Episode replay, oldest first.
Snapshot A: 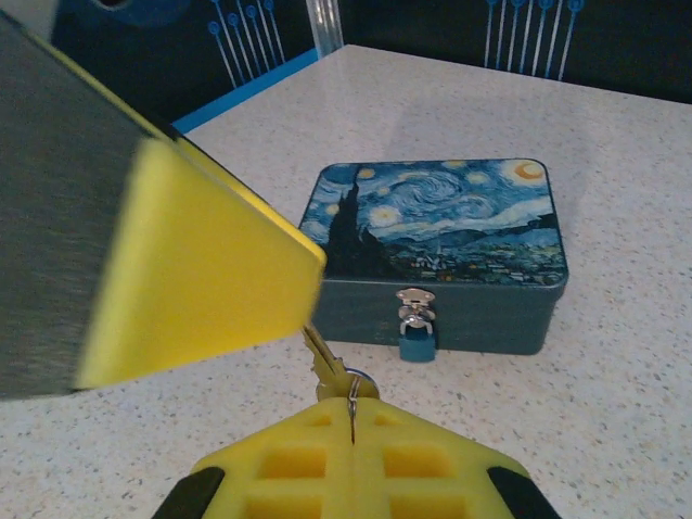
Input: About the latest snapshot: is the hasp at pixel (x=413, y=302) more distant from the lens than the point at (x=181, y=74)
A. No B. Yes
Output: A
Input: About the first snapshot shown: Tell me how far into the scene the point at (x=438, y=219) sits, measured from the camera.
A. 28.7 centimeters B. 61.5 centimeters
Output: A
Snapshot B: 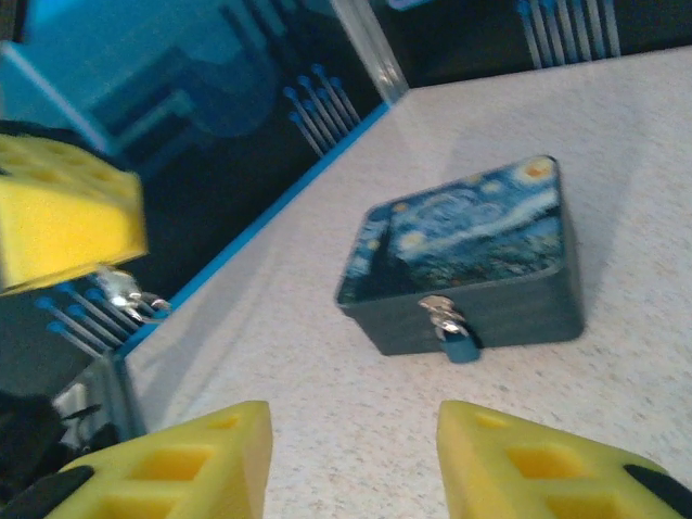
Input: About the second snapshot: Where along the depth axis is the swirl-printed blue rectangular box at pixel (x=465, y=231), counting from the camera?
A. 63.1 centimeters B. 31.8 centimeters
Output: B
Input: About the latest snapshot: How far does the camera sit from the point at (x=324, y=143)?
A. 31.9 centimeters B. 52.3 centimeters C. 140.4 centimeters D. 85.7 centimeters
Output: D
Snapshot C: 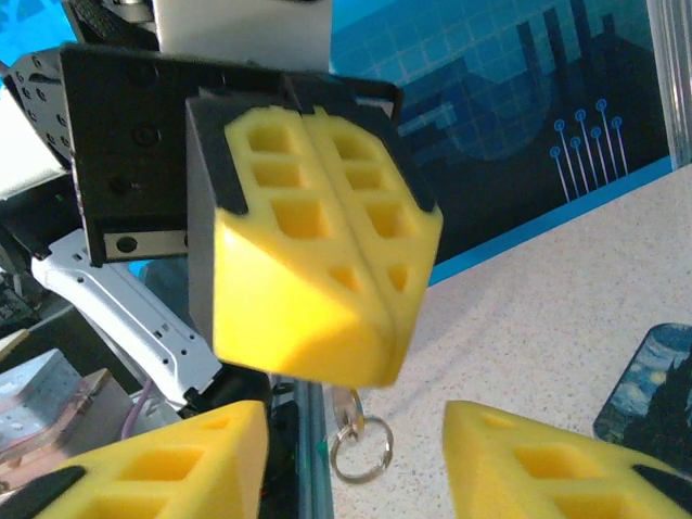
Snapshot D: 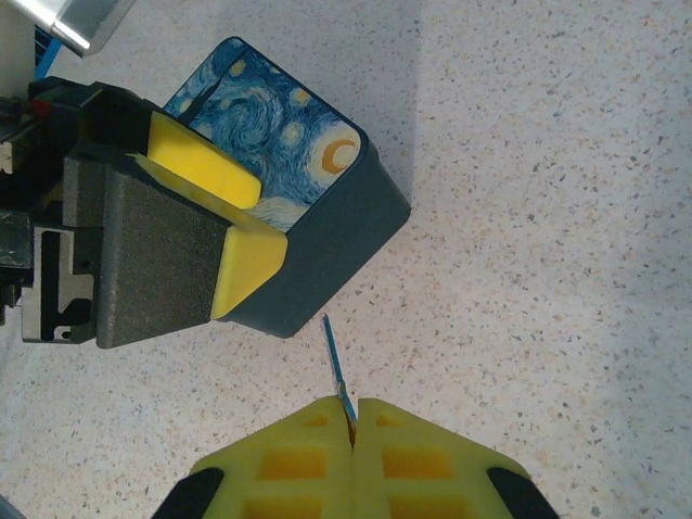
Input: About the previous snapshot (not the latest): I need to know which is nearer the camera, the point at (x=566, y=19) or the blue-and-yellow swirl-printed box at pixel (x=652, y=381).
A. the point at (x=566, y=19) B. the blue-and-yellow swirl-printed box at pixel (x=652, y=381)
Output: B
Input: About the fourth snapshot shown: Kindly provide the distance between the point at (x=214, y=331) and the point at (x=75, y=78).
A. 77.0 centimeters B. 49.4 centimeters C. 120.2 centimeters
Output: B
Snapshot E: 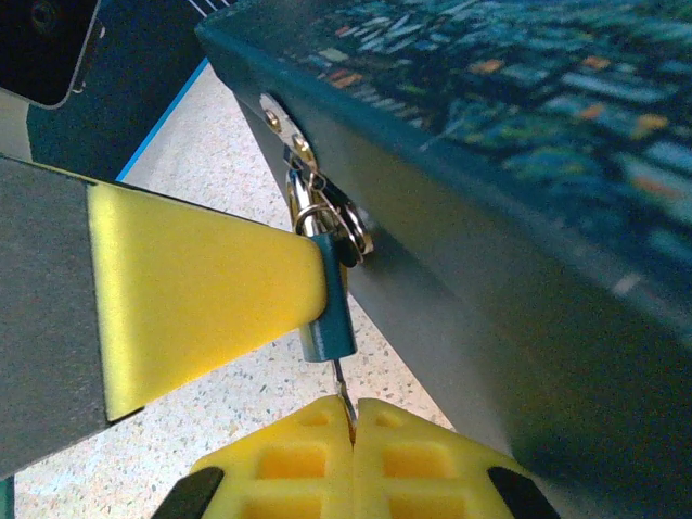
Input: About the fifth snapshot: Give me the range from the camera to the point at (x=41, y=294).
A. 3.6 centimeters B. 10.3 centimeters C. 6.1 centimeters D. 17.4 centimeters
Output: C
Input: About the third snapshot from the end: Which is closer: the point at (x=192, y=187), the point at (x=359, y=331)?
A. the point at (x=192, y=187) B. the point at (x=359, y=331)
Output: B
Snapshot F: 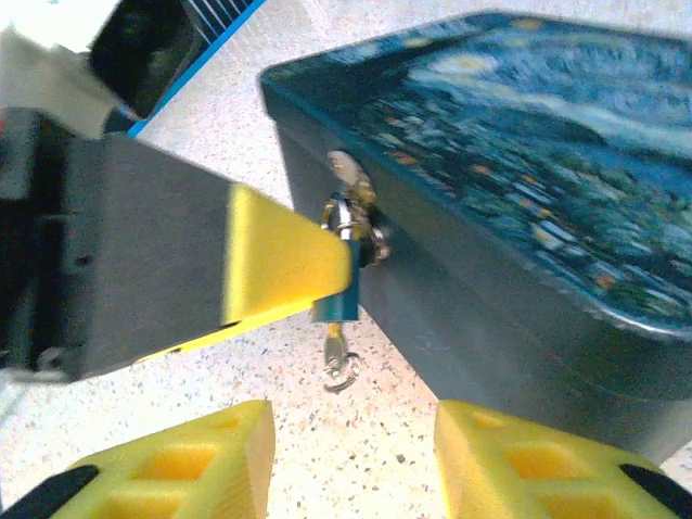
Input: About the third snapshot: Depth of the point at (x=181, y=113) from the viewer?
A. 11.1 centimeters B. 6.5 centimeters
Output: A
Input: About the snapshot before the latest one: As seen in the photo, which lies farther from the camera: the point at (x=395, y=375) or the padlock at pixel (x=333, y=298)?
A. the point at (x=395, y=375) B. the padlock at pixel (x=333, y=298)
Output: A
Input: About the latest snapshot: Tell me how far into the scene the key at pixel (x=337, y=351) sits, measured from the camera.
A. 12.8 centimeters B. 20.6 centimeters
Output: A
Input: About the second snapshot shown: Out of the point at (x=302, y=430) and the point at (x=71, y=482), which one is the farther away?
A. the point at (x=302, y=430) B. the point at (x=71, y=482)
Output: A
